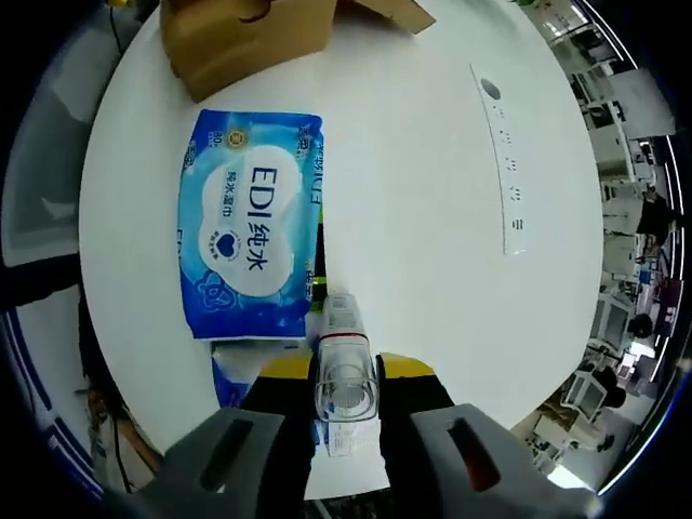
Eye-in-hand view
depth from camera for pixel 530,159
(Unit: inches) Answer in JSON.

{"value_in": 9.8}

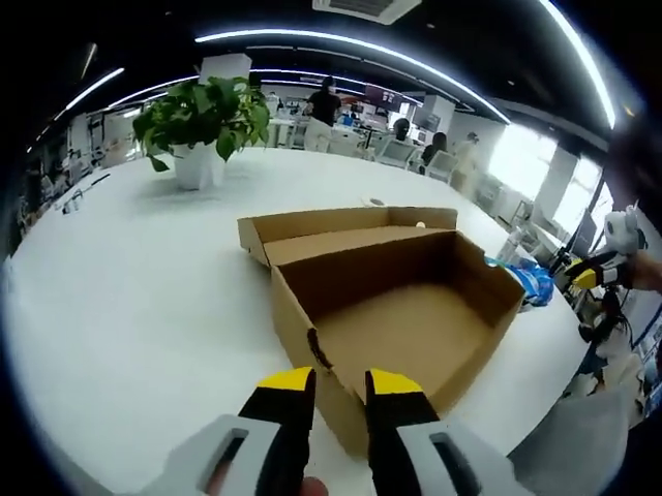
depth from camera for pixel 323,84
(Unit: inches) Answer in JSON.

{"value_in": 75.6}

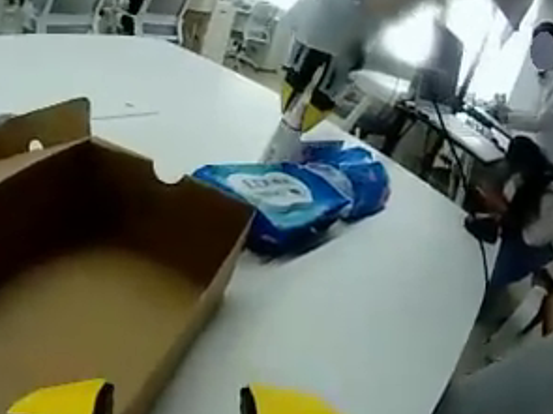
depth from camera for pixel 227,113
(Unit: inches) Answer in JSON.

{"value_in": 28.9}

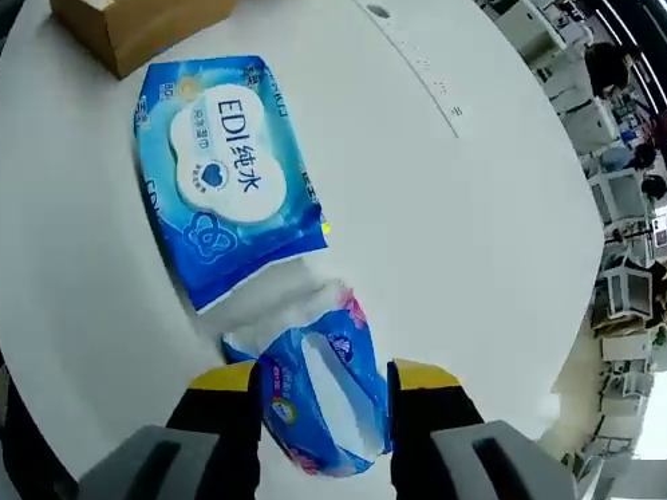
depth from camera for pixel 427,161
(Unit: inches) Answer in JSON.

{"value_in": 11.5}

